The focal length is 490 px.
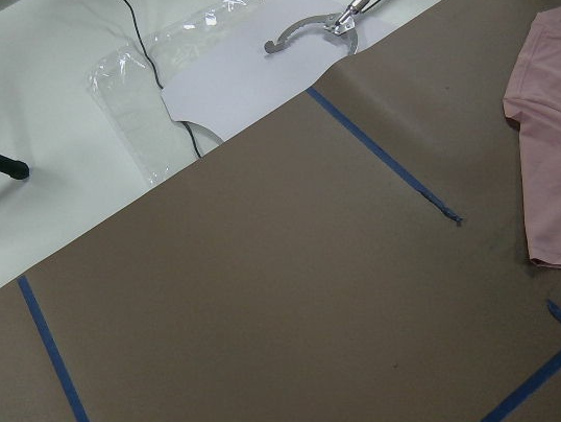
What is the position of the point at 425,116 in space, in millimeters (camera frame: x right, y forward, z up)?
(169, 565, 109)

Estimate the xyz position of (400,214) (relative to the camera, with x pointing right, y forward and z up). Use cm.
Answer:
(12.6, 50.6, -0.4)

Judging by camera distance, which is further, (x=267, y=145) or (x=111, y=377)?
(x=267, y=145)

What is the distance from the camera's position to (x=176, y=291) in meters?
0.502

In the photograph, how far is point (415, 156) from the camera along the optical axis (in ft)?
1.768

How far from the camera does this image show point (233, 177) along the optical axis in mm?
564

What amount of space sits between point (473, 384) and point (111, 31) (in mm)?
835

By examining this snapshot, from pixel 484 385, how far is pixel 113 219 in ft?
1.380

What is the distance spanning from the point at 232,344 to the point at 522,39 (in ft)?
1.650

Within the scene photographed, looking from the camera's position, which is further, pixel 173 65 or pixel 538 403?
pixel 173 65

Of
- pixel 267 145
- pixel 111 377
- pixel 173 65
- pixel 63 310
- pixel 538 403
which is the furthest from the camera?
pixel 173 65

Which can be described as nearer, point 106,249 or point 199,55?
point 106,249

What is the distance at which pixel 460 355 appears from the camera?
1.399ft

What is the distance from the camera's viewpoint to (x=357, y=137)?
565 mm

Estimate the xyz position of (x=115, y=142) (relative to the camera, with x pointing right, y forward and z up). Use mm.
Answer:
(-258, 764, 107)

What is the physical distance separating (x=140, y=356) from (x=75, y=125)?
471 mm

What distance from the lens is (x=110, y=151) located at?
29.73 inches

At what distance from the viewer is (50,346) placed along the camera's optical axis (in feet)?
1.619

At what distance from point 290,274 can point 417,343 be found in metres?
0.139

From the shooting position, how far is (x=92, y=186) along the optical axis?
2.383 feet

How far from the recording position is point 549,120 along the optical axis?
533 mm

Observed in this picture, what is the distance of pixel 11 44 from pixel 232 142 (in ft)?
2.019

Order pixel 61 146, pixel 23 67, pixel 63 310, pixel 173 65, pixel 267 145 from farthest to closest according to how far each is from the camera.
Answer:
pixel 23 67
pixel 173 65
pixel 61 146
pixel 267 145
pixel 63 310
